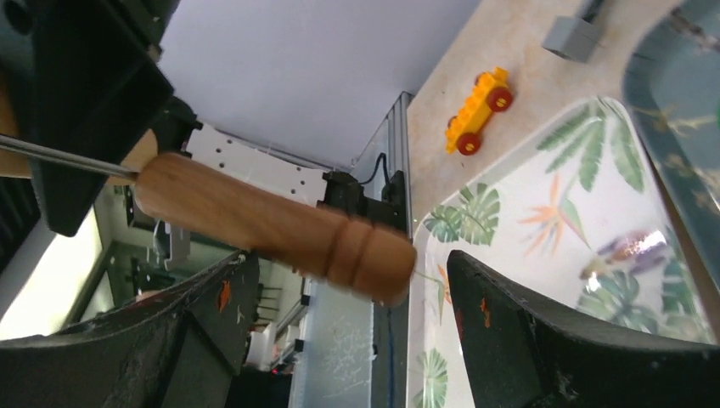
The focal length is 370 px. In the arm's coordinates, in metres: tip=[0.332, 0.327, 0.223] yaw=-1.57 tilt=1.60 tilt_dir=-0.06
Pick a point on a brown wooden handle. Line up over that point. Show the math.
Brown wooden handle: pixel (351, 252)
Spot straight below the gripper: (350, 257)
Offset right in the picture ~ 0.010 m
Offset up in the picture ~ -0.006 m
Picture right, in the arm's axes = (cos(yaw), sin(yaw)) = (cos(-1.57), sin(-1.57)) = (0.001, -1.000)
Picture up, in the arm's axes = (-sin(yaw), cos(yaw)) = (1.000, 0.001)
Move = offset right * picture right + offset up * picture up = 0.010 * (0.001, -1.000) + (-0.006) * (1.000, 0.001) = (-0.006, -0.010) m
New position = tip + move = (0.332, 0.327) + (-0.006, -0.010) = (0.326, 0.317) m
Length of the move = sqrt((-0.006)**2 + (-0.010)**2) = 0.012 m
Lined up before moving (within 0.02 m)? 0.012 < 0.02, so yes
